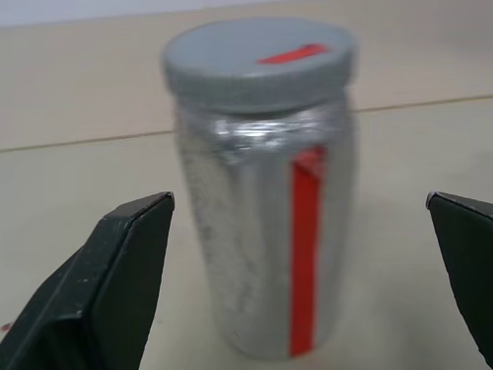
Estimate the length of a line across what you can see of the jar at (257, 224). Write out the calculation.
Physical span ≈ 11.7 cm
Opposite edges: (256, 357), (259, 19)
Span in the image = √((259 − 256)² + (357 − 19)²) = 338 px
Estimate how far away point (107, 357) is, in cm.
6.3
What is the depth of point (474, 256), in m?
0.082
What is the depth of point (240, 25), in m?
0.115
